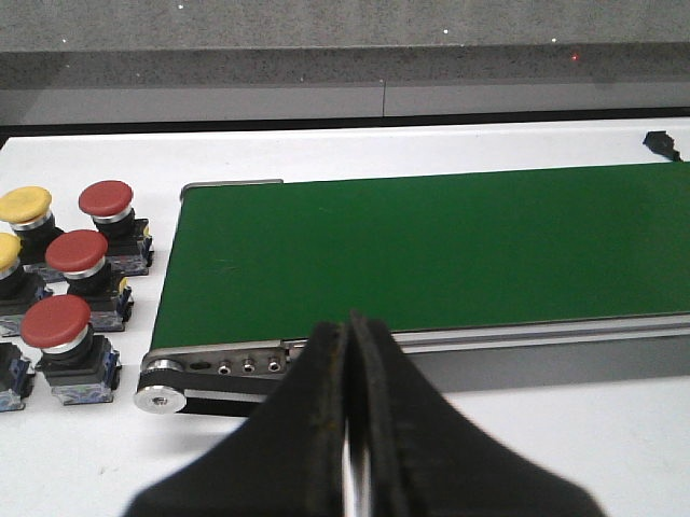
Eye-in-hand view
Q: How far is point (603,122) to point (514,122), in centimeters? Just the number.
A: 9.9
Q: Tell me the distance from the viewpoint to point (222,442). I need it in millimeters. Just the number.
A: 69
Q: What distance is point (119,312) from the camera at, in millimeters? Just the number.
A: 387
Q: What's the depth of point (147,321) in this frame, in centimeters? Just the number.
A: 40.5
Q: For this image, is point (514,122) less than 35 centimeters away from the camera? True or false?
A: false
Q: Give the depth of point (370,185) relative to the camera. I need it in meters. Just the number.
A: 0.414
